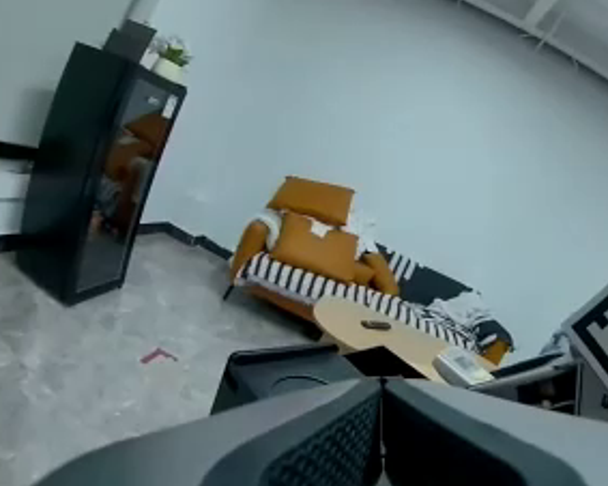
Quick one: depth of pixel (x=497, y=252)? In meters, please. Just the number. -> 2.152
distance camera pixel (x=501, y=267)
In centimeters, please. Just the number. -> 215.5
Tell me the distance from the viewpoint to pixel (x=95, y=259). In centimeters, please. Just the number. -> 140.4
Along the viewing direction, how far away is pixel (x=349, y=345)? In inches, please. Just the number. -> 44.3
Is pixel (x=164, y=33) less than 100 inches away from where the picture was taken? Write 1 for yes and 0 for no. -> 1
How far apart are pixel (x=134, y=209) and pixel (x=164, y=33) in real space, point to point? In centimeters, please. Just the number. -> 102.4
